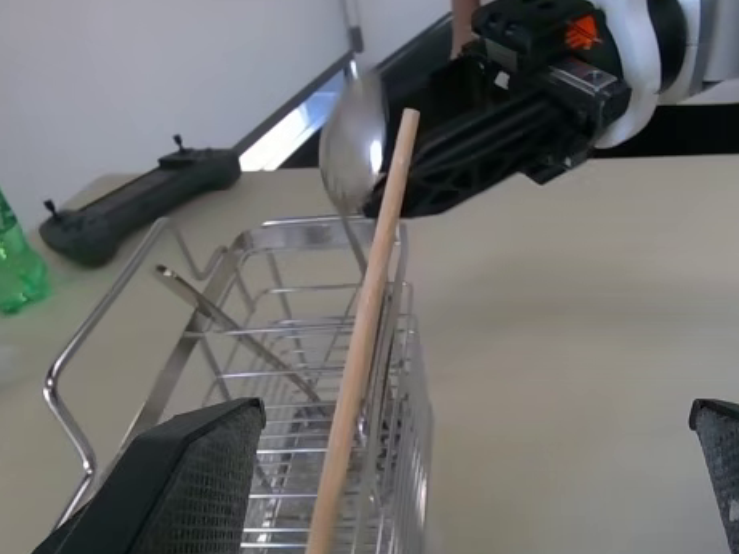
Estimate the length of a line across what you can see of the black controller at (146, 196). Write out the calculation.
Actual size ≈ 21.7 cm
Edge pixels: (48, 246), (236, 152)
Size in the image = sqrt((236 - 48)^2 + (246 - 152)^2) = 210 px
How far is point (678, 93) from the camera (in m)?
0.237
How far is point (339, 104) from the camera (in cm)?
20.0
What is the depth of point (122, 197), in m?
0.639
